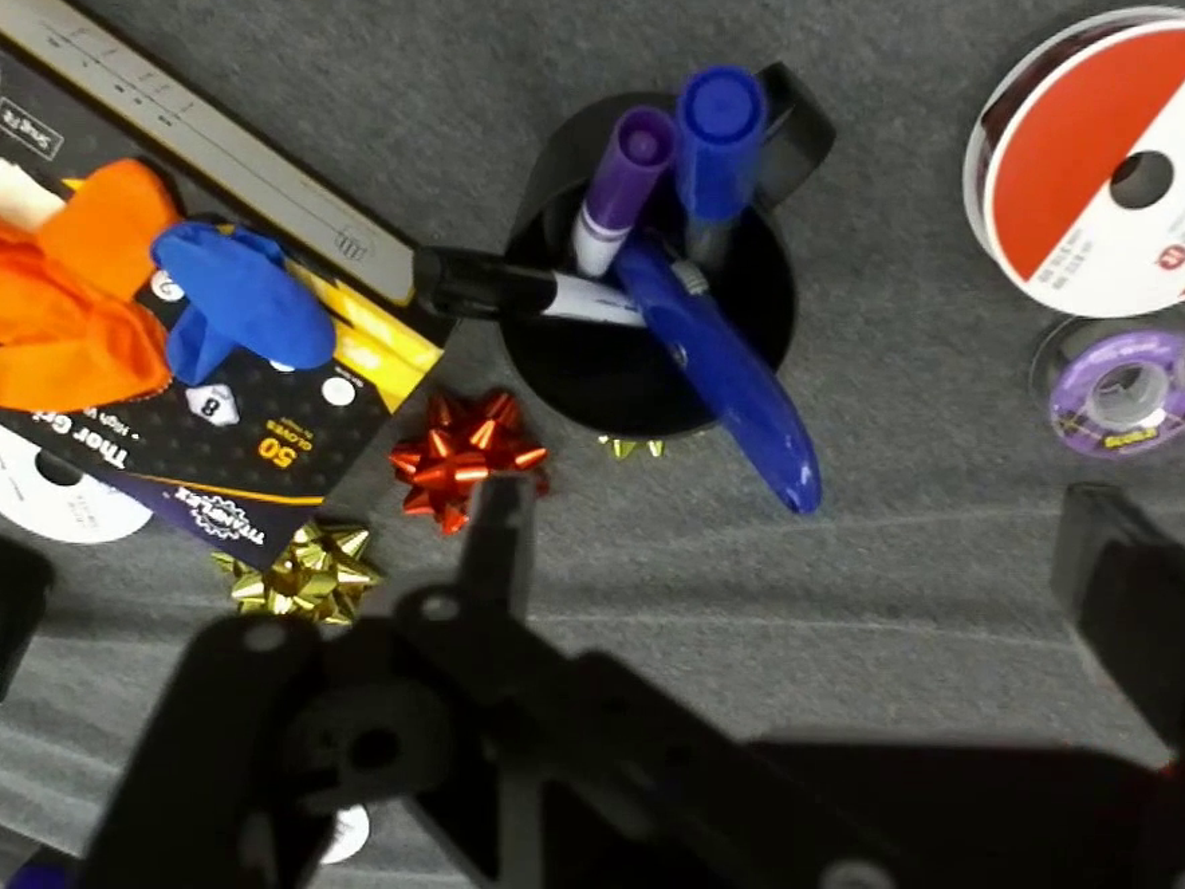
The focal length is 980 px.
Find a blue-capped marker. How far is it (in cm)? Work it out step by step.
Location: (721, 145)
Edges: (677, 170), (758, 171)
Apparent size = sqrt((758 - 677)**2 + (171 - 170)**2) = 81 px
Physical size ~ 1.5 cm
Distance from the camera = focal length * physical size / apparent size = 980 * 1.5 / 81 = 18.1 cm
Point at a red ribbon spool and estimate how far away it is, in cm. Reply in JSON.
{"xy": [1146, 173], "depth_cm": 32.4}
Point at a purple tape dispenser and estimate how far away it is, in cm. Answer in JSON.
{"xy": [1146, 388], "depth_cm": 36.8}
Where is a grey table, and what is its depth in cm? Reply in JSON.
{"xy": [835, 648], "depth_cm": 47.1}
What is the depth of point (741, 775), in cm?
8.2
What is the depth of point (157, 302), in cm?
32.0
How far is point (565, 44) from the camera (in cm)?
33.1
